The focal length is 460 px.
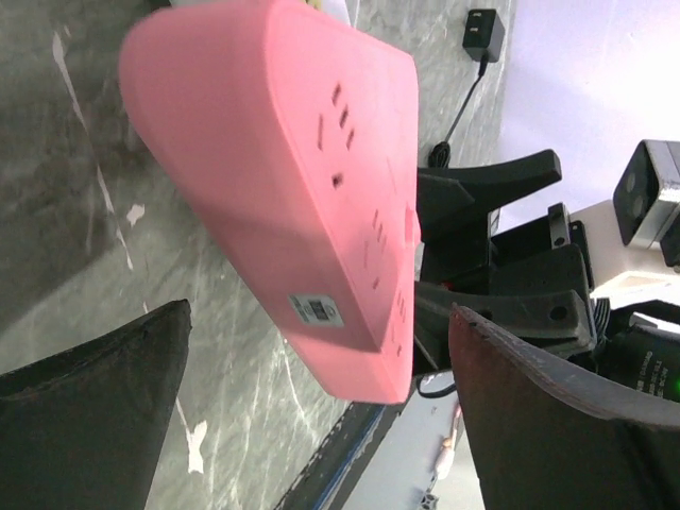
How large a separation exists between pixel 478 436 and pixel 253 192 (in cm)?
8.1

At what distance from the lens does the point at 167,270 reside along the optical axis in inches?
7.56

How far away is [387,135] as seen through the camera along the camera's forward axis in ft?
0.475

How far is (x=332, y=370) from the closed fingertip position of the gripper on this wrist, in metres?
0.028

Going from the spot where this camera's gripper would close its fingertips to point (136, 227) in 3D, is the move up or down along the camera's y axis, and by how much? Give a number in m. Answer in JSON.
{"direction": "up", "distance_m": 0.029}

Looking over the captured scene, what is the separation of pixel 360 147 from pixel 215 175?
0.133 ft

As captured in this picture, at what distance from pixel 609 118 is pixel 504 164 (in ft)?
1.542

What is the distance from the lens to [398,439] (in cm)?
57.4

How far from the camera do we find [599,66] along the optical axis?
24.10 inches

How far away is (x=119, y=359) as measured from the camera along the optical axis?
0.100 metres

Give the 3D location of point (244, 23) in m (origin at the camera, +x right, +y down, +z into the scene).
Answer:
(-0.016, -0.039, 0.078)

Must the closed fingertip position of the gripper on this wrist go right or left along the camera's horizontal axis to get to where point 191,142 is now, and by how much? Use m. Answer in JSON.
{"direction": "left", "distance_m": 0.023}

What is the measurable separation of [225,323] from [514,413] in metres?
0.170

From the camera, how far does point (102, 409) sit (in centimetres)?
9.3

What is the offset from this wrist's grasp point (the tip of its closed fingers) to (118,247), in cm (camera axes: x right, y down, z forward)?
(-7.5, -2.1, 2.0)

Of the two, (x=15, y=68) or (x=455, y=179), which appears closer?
(x=15, y=68)

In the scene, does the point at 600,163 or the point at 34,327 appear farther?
the point at 600,163

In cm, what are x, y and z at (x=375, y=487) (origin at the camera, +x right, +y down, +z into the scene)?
(4.2, 27.5, 54.0)

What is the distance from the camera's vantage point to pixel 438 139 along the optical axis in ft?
1.454

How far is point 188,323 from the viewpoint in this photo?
0.151 meters

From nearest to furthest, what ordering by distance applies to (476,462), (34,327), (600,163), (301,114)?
1. (301,114)
2. (476,462)
3. (34,327)
4. (600,163)

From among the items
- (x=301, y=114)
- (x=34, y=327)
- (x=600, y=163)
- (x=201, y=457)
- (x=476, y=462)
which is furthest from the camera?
(x=600, y=163)

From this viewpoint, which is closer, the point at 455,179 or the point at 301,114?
the point at 301,114

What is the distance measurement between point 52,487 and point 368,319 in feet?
0.281

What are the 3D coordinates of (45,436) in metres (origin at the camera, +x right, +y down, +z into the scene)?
(-0.049, 0.030, 0.075)

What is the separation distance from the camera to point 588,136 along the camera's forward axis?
0.660 meters

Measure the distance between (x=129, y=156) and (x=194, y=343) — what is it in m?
0.094
